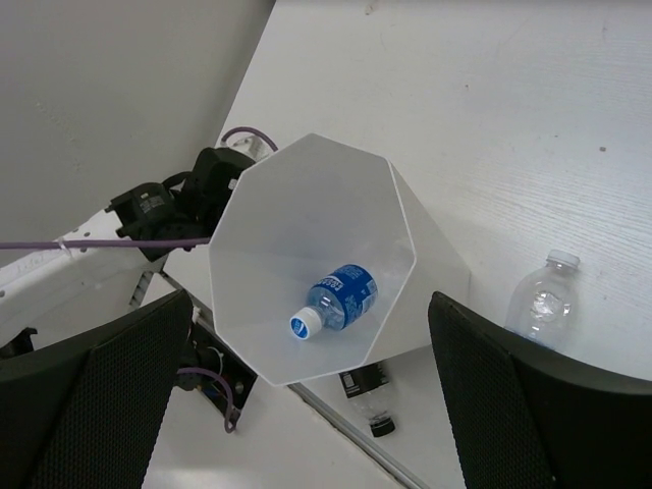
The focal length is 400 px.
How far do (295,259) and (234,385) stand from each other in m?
0.356

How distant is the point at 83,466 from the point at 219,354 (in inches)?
27.07

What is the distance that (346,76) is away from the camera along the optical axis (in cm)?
71.3

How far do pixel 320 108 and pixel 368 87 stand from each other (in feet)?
0.329

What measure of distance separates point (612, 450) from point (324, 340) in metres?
0.400

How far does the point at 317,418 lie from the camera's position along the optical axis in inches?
24.53

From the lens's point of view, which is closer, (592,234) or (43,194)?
(592,234)

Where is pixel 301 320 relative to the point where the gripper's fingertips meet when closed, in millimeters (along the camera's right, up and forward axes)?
(-19, -54, 255)

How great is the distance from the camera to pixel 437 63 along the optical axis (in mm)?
615

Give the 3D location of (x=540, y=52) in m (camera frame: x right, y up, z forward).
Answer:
(0.289, 0.268, 0.533)

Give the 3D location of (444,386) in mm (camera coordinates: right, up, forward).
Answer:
(38, -44, 129)

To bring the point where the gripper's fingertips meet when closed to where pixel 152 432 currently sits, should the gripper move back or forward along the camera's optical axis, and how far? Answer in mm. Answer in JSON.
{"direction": "back", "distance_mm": 33}

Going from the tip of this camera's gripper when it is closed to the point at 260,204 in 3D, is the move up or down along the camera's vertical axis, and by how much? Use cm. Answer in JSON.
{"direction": "up", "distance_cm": 6.5}

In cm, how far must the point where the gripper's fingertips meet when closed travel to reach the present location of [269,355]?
24.2

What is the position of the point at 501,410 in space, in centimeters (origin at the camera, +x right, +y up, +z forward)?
(3.8, -3.5, 8.6)

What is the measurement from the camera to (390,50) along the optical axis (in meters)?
0.670

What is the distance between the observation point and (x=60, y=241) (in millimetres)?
442

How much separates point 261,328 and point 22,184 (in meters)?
0.583

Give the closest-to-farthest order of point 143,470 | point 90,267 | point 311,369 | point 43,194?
point 143,470 → point 311,369 → point 90,267 → point 43,194

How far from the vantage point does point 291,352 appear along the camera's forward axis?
1.278 ft

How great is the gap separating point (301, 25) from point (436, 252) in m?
0.656

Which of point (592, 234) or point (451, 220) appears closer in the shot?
point (592, 234)

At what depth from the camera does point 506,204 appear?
0.524 meters

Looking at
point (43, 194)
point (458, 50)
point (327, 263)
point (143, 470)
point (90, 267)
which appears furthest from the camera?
point (43, 194)

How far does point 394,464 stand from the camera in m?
0.547

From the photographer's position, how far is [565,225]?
1.578 feet

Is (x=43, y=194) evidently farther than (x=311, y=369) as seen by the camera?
Yes
